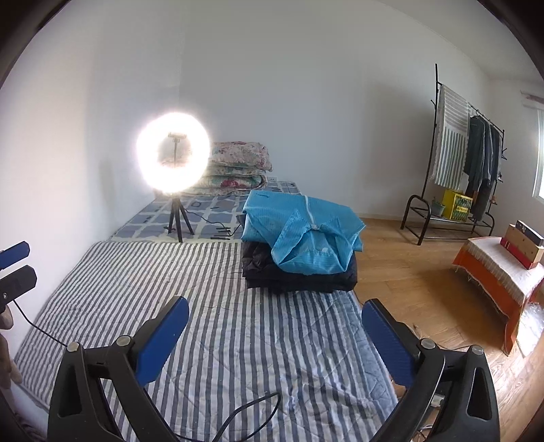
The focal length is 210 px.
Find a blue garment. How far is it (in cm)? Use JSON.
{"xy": [312, 235], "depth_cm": 49.5}
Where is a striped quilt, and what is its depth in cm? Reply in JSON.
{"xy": [246, 342], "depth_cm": 40.2}
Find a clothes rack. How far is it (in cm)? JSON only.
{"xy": [424, 214], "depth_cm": 161.4}
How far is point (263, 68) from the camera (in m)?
1.423
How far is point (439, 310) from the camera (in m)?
0.859
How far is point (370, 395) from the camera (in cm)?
28.0
